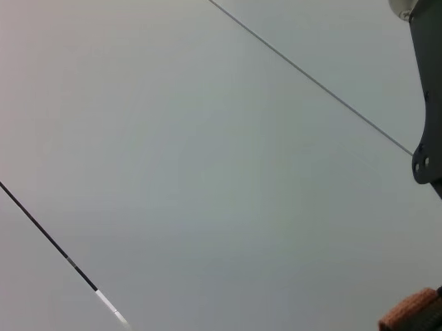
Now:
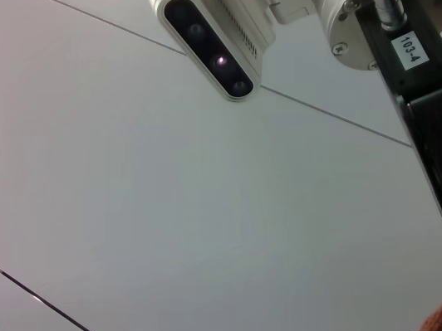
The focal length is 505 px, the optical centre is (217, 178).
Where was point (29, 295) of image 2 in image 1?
[14, 204]
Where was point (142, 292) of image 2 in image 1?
[124, 229]
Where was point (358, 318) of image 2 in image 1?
[322, 305]
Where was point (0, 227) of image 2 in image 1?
[0, 132]
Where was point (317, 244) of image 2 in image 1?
[302, 228]
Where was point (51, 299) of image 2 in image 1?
[34, 213]
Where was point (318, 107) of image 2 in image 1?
[339, 98]
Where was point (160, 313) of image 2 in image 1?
[136, 253]
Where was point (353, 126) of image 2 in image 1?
[367, 125]
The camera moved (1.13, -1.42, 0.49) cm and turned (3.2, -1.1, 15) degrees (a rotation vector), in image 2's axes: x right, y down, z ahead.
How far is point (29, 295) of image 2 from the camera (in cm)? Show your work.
Same point in image 1: (14, 204)
Lens distortion: small
With the camera's turn undone = (14, 204) rotated by (-3.2, 1.1, -15) degrees = (41, 282)
Disparity in y = 282 - 295 = -13 px
Pixels from centre = 282 - 178 = 104 px
Depth = (focal length * move down - pixels from centre * move ahead) / disparity = (505 * (-1.42) - 104 * 0.49) / (-13) = (-717.1 - 50.96) / (-13) = -768.06 / (-13) = 59.1 cm
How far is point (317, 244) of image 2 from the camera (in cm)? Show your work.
Same point in image 1: (302, 228)
Lens distortion: small
With the camera's turn undone = (302, 228) rotated by (-3.2, 1.1, -15) degrees = (326, 231)
Disparity in y = 231 - 244 = -13 px
Pixels from centre = 231 - 178 = 53 px
Depth = (focal length * move down - pixels from centre * move ahead) / disparity = (505 * (-1.42) - 53 * 0.49) / (-13) = (-717.1 - 25.97) / (-13) = -743.07 / (-13) = 57.2 cm
